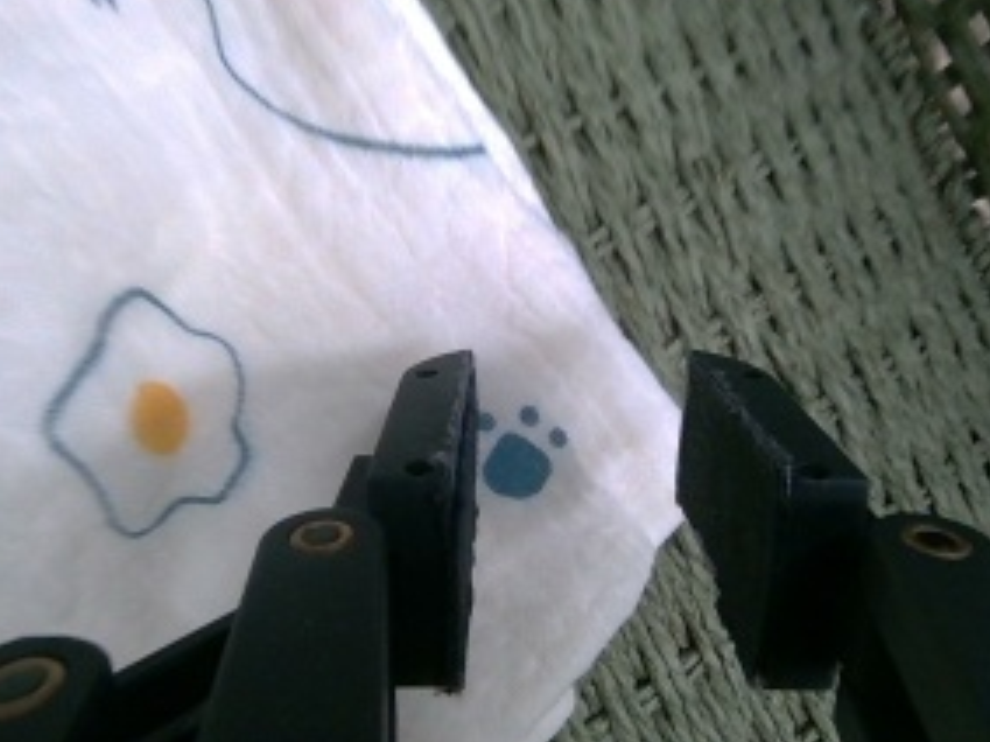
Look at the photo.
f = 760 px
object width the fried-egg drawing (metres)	0.03
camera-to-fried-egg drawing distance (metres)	0.12
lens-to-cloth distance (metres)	0.12
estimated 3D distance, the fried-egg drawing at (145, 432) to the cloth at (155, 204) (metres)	0.04
